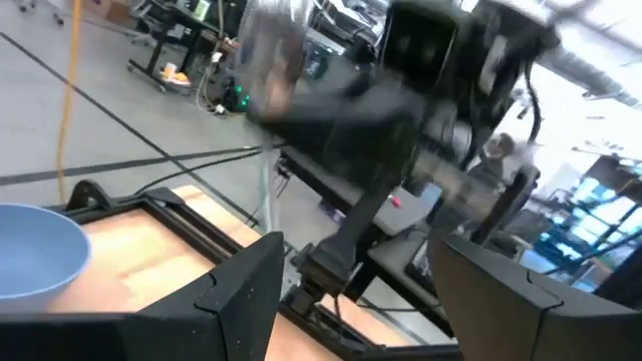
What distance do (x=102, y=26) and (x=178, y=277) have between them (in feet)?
19.37

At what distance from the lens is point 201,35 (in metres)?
4.15

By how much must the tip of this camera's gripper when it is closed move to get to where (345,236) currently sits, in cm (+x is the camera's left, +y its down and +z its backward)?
(-2.9, 7.5, -47.5)

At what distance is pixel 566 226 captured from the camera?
3789mm

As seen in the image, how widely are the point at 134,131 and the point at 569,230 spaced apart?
4.69m

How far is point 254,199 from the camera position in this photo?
286.8cm

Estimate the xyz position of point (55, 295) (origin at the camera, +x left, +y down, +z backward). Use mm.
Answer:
(293, 122, -351)

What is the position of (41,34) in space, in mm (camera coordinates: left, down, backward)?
(2932, -1553, -3351)

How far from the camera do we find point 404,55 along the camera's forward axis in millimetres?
199

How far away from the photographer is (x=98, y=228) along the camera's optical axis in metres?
0.53

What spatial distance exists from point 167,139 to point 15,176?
132.5 centimetres

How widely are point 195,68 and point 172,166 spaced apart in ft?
7.84

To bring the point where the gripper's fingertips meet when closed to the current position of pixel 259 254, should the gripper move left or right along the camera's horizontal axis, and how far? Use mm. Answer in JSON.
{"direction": "left", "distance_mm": 27}

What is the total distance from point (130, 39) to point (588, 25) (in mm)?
6026

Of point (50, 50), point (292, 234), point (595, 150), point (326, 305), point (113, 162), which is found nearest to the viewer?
point (326, 305)

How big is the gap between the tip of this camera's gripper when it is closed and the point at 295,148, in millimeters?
62

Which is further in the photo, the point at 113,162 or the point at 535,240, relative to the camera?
the point at 535,240

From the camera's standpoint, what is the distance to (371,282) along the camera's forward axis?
854 mm

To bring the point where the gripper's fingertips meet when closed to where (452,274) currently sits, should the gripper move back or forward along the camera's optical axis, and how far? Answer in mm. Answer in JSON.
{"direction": "back", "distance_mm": 21}

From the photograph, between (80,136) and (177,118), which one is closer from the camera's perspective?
(80,136)

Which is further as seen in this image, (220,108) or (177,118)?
(220,108)

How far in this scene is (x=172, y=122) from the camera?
10.779 ft

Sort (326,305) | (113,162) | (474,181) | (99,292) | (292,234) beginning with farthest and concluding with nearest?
(292,234) → (113,162) → (326,305) → (99,292) → (474,181)

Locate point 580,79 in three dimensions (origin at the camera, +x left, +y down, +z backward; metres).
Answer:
(-2.789, -1.132, -3.494)

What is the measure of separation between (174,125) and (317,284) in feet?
10.29

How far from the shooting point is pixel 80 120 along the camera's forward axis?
2.41 meters

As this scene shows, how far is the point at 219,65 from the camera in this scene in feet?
14.70
